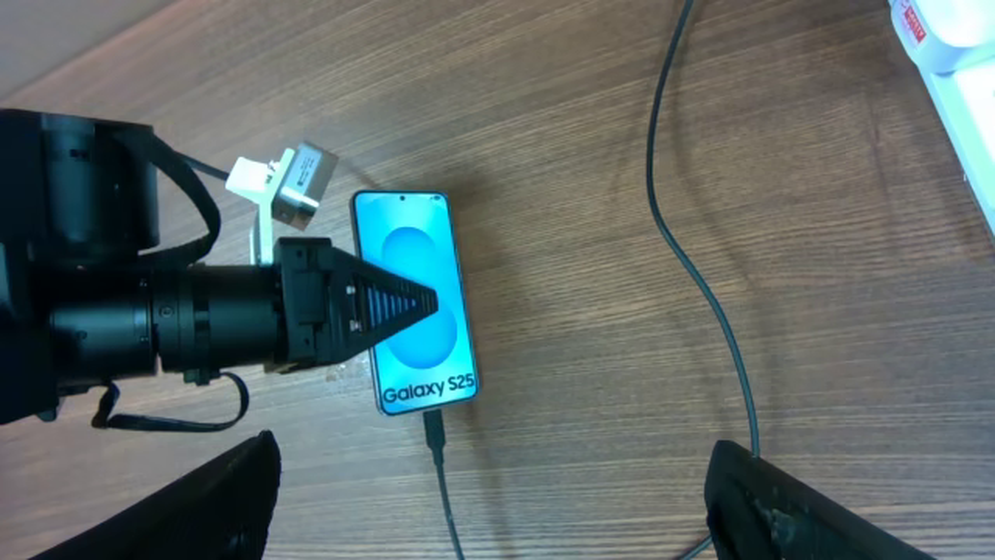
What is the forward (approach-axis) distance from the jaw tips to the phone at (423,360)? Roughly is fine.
8 inches
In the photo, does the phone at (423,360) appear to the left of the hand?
yep
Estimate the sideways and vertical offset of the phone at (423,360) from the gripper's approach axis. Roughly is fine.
2 inches left, 4 inches down
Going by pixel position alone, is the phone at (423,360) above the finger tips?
yep
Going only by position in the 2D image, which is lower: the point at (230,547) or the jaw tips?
the point at (230,547)
